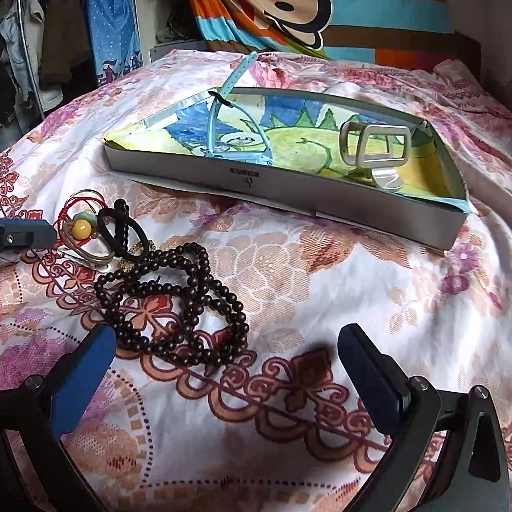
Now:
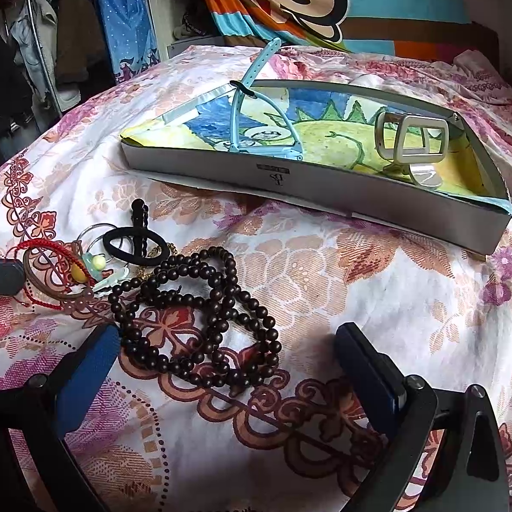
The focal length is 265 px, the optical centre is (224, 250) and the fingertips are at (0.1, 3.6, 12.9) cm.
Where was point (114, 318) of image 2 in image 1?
[100, 306]
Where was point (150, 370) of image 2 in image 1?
[134, 352]
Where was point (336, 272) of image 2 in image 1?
[298, 264]
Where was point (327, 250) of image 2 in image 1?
[291, 245]
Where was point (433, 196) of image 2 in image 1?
[393, 197]
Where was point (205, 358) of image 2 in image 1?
[183, 339]
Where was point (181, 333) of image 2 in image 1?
[161, 317]
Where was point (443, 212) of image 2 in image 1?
[403, 212]
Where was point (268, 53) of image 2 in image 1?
[249, 61]
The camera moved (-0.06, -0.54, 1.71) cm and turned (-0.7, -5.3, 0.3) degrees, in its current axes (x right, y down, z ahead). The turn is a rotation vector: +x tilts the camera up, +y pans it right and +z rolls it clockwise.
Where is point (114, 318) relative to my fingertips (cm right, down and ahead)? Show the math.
In image 1: (100, 306)
Lens distortion: large, but it mostly cancels out here
Without the rotation = (100, 306) rotated by (0.7, 5.3, -0.3) degrees = (129, 301)
Parallax in y = 301 - 318 = -17 px
Pixels from centre = 301 - 250 = 51 px
Depth = (focal length * move down - pixels from centre * move ahead) / parallax = (265 * (-0.54) - 51 * 1.71) / (-17) = (-143.1 - 87.21) / (-17) = -230.31 / (-17) = 13.5 cm
Right of the camera ~ -6.1 cm
Down from the camera ~ 3.8 cm
From the fingertips = (right, down, depth) - fingertips = (-6.1, 3.8, 13.5) - (0.1, 3.6, 12.9) = (-6.2, 0.2, 0.6) cm
Would the fingertips close on that exact spot? no
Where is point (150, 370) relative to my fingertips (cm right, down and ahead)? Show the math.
In image 1: (134, 352)
Lens distortion: too large to triangulate
Depth ~ 11.2 cm
Right of the camera ~ -3.5 cm
Down from the camera ~ 5.6 cm
From the fingertips = (right, down, depth) - fingertips = (-3.5, 5.6, 11.2) - (0.1, 3.6, 12.9) = (-3.6, 2.0, -1.7) cm
Would the fingertips close on that exact spot? maybe
